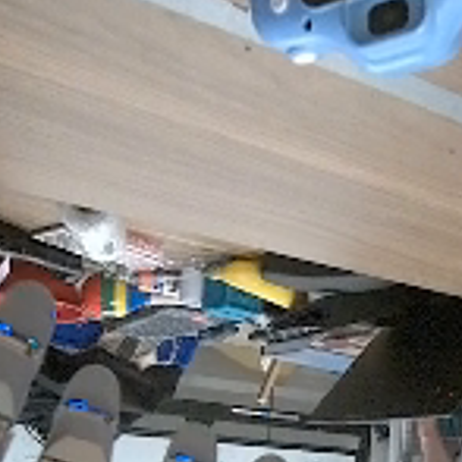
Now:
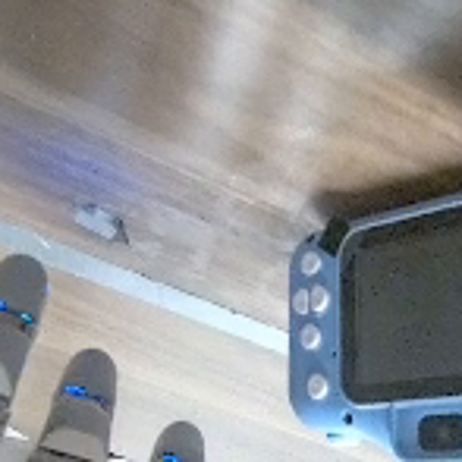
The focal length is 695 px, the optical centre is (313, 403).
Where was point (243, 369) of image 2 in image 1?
[188, 57]
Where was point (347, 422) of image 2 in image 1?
[307, 29]
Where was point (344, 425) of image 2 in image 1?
[304, 34]
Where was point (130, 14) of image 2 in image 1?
out of view
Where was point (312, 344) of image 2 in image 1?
out of view
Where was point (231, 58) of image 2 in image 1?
out of view
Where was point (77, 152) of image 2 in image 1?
out of view
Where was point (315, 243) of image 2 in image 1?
out of view
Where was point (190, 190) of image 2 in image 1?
out of view
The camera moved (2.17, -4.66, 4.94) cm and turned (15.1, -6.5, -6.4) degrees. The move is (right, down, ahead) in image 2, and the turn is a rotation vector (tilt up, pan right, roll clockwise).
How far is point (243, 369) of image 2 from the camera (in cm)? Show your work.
Same point in image 1: (188, 57)
Lens distortion: small, but non-square pixels can throw off triangulation
Depth by eye ≈ 29.8 cm
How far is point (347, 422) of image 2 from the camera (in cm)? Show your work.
Same point in image 1: (307, 29)
Lens distortion: small, but non-square pixels can throw off triangulation
Depth by eye ≈ 16.9 cm
